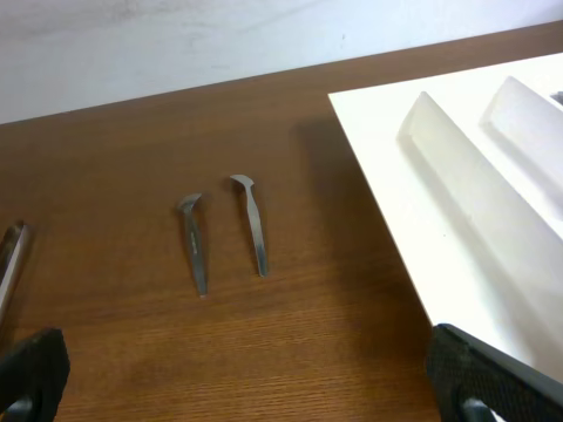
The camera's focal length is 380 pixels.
(1) Tell me whether the spot at pixel (317, 367) is closer to the camera than the spot at pixel (250, 291). Return a boolean.
Solution: True
(2) Relative to the camera, is the spot at pixel (58, 167) farther off than the spot at pixel (89, 306)? Return a boolean.
Solution: True
(3) quick q: the spot at pixel (259, 320) under 200 mm from the cam? Return a boolean.
Solution: False
